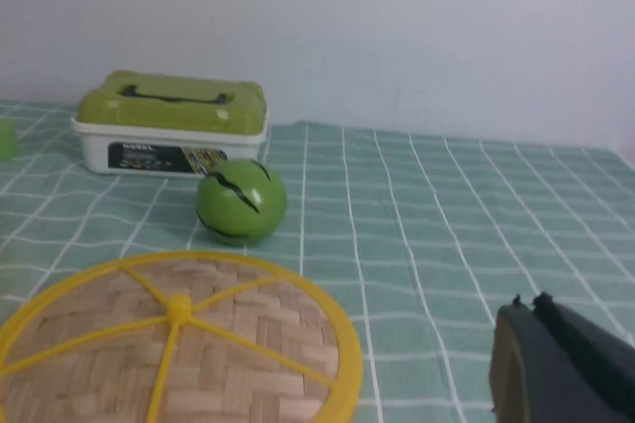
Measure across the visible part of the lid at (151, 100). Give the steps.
True span ≈ 18.3 cm
Endpoints: (86, 95), (266, 109)
Span in pixels = sqrt((266 - 86)^2 + (109 - 95)^2) = 181 px
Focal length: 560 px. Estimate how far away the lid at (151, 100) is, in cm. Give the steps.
Depth = focal length * true span / span in pixels = 560 * 18.3 / 181 = 56.6 cm
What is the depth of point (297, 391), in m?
0.31
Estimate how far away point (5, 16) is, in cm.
73.5
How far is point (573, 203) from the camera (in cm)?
59.9
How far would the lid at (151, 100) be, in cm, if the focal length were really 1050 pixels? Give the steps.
Depth = focal length * true span / span in pixels = 1050 * 18.3 / 181 = 106.2 cm
